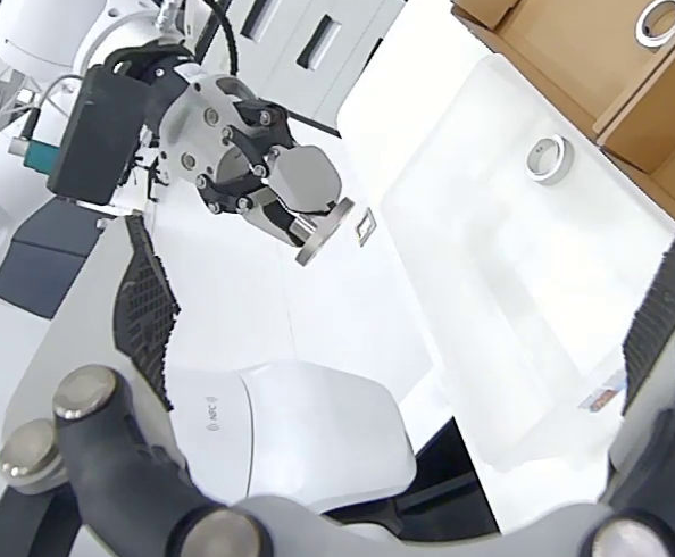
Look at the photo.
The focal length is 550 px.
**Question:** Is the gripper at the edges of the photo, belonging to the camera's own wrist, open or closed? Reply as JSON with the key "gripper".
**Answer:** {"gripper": "open"}

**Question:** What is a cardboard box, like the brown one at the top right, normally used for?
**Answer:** A cardboard box is normally used for storing or shipping items.

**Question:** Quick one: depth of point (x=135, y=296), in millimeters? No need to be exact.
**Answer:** It's about 111mm away.

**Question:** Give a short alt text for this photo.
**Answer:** Robot arm holding a metal part beside a white bin

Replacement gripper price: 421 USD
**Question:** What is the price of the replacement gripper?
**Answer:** The replacement gripper costs 421 USD.

